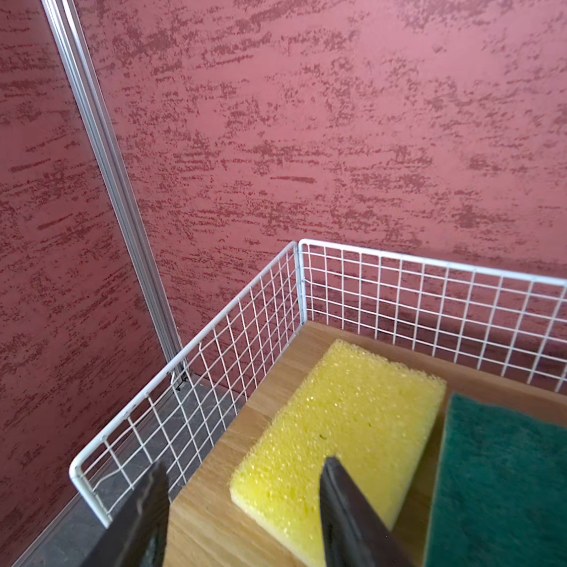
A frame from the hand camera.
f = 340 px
Prompt: To slide the green sponge at column 531, row 506 until it touches the yellow sponge at column 336, row 438, which way, left or right, must the green sponge at column 531, row 506 be pushed as seen in the image?
Response: left

Prompt: Which way would you flick the green sponge at column 531, row 506, left or right from the camera's view, to shrink its gap to the yellow sponge at column 336, row 438?
Response: left

